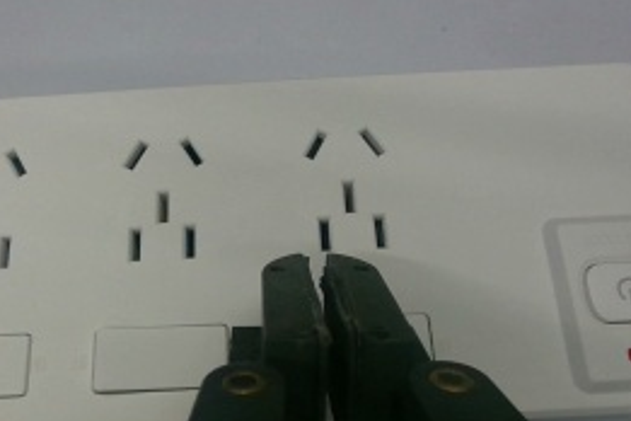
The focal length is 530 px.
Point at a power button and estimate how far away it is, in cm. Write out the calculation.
Position in the image: (627, 286)
Endpoints: (628, 262), (628, 320)
Span in pixels = 320 - 262 = 58 px
Actual span ~ 1.3 cm
Depth = focal length * actual span / span in pixels = 530 * 1.3 / 58 = 11.9 cm
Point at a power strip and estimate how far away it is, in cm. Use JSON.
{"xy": [35, 240], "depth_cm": 12.4}
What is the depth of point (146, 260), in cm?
12.1
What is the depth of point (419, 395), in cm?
6.7
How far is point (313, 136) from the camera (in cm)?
12.9
